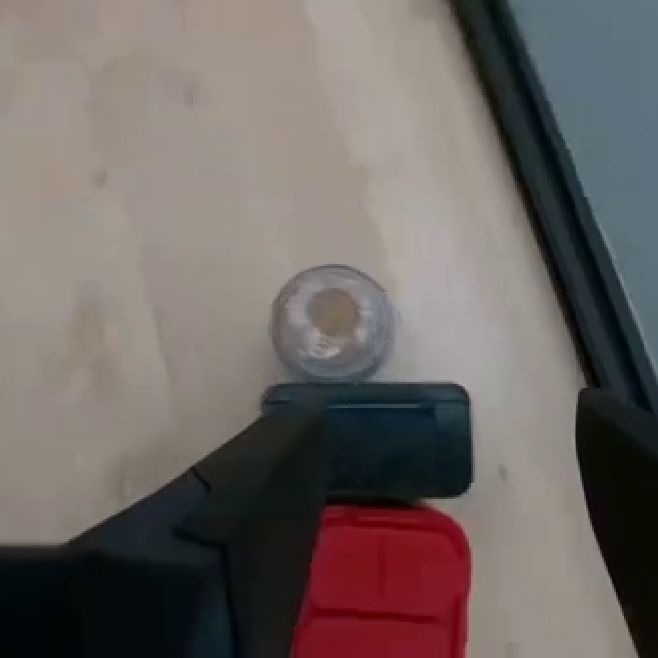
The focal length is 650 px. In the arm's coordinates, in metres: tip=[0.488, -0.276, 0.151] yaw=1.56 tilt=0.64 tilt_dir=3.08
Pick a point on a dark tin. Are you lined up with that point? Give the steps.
Dark tin: pixel (374, 438)
Spot straight below the gripper: (422, 441)
Error right in the image ≈ -0.013 m
Error up in the image ≈ 0.001 m
Image right, in the arm's axes = (cos(yaw), sin(yaw)) = (cos(1.56), sin(1.56)) = (0.011, 1.000)
Image up, in the arm's axes = (-sin(yaw), cos(yaw)) = (-1.000, 0.011)
Move = error right * image right + error up * image up = -0.013 * (0.011, 1.000) + 0.001 * (-1.000, 0.011) = (-0.001, -0.013) m
Target = tip + move = (0.488, -0.276) + (-0.001, -0.013) = (0.487, -0.289) m
Distance to move = sqrt((-0.001)^2 + (-0.013)^2) = 0.013 m
Lined up (within 0.02 m)? 0.013 < 0.02, so yes
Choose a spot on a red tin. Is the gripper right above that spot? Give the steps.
Red tin: pixel (380, 559)
Spot straight below the gripper: (422, 441)
Error right in the image ≈ -0.012 m
Error up in the image ≈ -0.030 m
Image right, in the arm's axes = (cos(yaw), sin(yaw)) = (cos(1.56), sin(1.56)) = (0.011, 1.000)
Image up, in the arm's axes = (-sin(yaw), cos(yaw)) = (-1.000, 0.011)
Move = error right * image right + error up * image up = -0.012 * (0.011, 1.000) + (-0.030) * (-1.000, 0.011) = (0.030, -0.012) m
Target = tip + move = (0.488, -0.276) + (0.030, -0.012) = (0.518, -0.288) m
Distance to move = sqrt(0.030^2 + (-0.012)^2) = 0.032 m
Lined up (within 0.02 m)? 0.032 >= 0.02, so no
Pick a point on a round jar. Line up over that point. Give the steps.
Round jar: pixel (332, 321)
Spot straight below the gripper: (422, 441)
Error right in the image ≈ -0.026 m
Error up in the image ≈ 0.039 m
Image right, in the arm's axes = (cos(yaw), sin(yaw)) = (cos(1.56), sin(1.56)) = (0.011, 1.000)
Image up, in the arm's axes = (-sin(yaw), cos(yaw)) = (-1.000, 0.011)
Move = error right * image right + error up * image up = -0.026 * (0.011, 1.000) + 0.039 * (-1.000, 0.011) = (-0.039, -0.026) m
Target = tip + move = (0.488, -0.276) + (-0.039, -0.026) = (0.449, -0.302) m
Distance to move = sqrt((-0.039)^2 + (-0.026)^2) = 0.047 m
Lined up already (within 0.02 m)? 0.047 >= 0.02, so no
